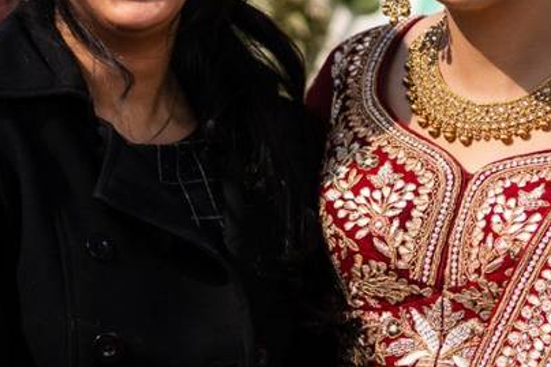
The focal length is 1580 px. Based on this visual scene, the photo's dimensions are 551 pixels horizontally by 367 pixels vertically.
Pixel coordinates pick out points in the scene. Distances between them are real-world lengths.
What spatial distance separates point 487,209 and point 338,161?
0.26 m

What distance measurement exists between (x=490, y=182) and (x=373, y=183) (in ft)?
0.56

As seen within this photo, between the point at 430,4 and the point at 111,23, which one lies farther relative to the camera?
the point at 430,4

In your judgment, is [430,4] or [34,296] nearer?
[34,296]

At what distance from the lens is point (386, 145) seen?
2.29m

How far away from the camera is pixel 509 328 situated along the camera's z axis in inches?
81.5

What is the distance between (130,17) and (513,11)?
554 millimetres

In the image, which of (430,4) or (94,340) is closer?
(94,340)

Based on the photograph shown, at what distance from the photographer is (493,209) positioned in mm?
2141

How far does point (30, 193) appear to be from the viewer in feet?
6.38

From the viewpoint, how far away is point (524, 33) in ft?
7.43

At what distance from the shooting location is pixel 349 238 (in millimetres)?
2209

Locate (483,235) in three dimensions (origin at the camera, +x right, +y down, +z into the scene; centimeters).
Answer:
(28, 7, 213)

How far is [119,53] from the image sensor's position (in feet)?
7.15

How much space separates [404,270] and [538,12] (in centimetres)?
42

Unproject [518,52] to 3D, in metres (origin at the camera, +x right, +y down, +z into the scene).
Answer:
(0.35, -0.19, 2.27)

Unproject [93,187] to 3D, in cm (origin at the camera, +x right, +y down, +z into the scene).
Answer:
(-23, 1, 201)

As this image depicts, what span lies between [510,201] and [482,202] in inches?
1.6

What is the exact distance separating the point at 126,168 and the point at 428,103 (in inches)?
20.3

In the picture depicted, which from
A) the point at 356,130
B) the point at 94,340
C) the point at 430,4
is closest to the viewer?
the point at 94,340

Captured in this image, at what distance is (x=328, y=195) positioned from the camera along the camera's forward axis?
2.26m

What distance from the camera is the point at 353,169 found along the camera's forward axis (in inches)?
89.7

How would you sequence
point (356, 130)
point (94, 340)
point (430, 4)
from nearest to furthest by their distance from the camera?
point (94, 340)
point (356, 130)
point (430, 4)
